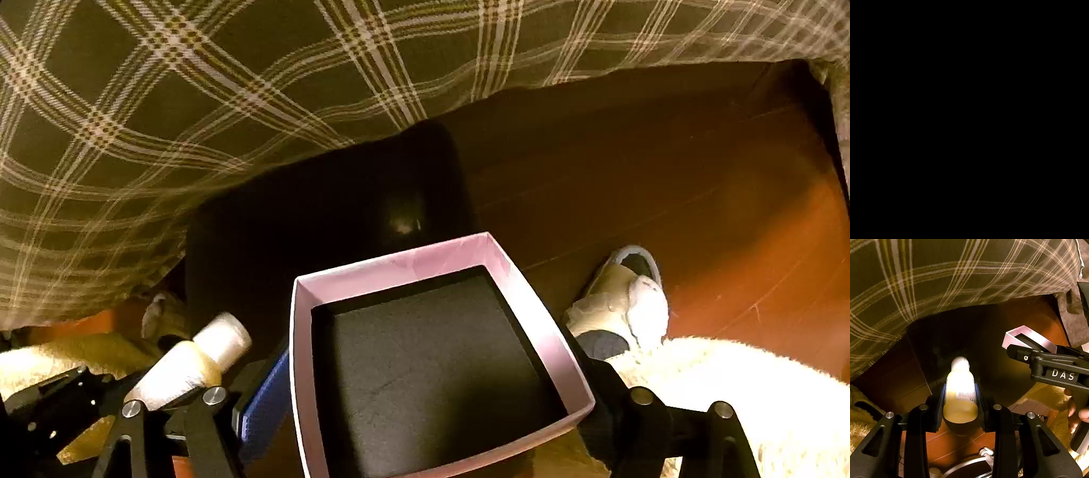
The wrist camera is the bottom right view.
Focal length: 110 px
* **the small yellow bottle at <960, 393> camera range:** 4 in
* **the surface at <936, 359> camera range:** 6 in
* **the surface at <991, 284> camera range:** 4 in
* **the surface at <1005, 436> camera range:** 2 in
